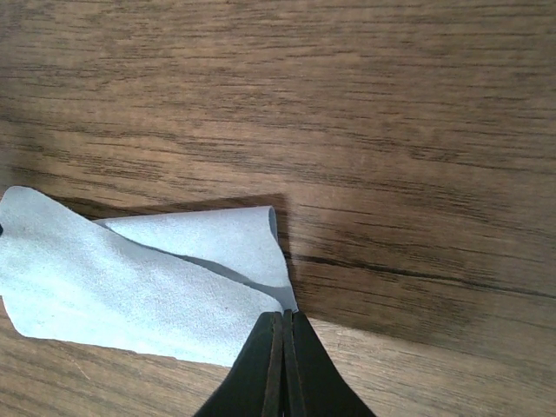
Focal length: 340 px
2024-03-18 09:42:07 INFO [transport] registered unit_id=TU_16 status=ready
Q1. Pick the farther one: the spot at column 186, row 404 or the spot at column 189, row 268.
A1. The spot at column 186, row 404

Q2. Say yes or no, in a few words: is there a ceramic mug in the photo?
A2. No, there's no mug.

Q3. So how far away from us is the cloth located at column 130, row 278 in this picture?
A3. 11.1cm

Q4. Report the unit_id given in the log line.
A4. The unit_id in the log line is TU_16.

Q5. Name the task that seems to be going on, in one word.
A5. Folding

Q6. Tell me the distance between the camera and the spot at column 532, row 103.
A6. 7.3cm

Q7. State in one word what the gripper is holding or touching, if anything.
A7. Cloth

